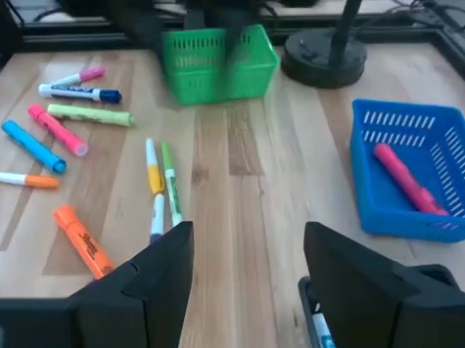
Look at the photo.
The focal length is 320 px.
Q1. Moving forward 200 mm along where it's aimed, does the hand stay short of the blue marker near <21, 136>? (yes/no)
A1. yes

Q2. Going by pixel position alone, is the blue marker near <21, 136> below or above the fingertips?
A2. above

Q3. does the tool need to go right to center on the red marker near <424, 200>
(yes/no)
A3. yes

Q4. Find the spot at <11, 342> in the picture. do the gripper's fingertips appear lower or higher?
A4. higher

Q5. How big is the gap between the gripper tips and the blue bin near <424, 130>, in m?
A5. 0.350 m

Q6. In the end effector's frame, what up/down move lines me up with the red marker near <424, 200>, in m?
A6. 0.077 m down

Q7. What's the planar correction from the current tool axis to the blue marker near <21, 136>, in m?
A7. 0.253 m to the left, 0.033 m down

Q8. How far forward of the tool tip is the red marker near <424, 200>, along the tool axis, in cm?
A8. 19.0 cm

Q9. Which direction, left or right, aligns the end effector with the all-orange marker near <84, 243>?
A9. left

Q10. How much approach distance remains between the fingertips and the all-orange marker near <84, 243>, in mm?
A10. 155 mm

